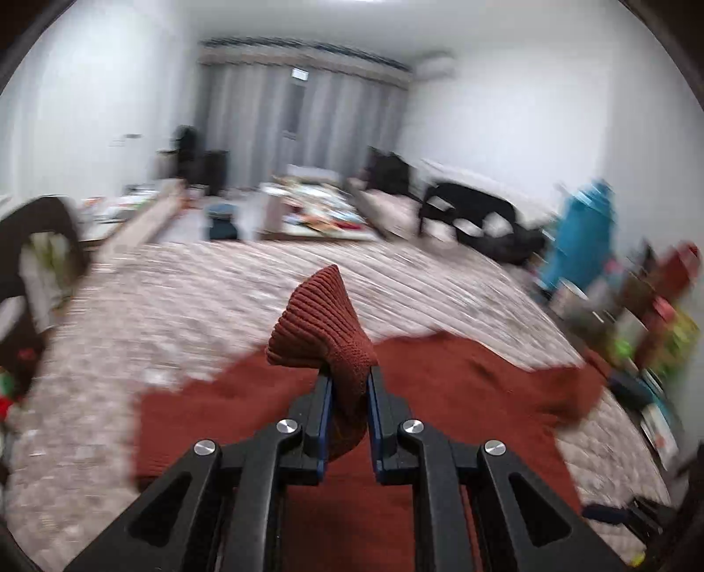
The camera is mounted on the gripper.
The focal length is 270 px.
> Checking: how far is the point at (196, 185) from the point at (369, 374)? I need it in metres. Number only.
3.51
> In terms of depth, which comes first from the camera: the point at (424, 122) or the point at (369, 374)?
point at (369, 374)
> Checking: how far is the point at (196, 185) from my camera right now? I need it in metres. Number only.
2.71
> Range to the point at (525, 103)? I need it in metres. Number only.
1.49
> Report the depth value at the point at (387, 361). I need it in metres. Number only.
0.29
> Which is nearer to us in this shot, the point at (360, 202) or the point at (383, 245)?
point at (383, 245)
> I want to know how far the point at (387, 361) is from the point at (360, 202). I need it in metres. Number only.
2.64
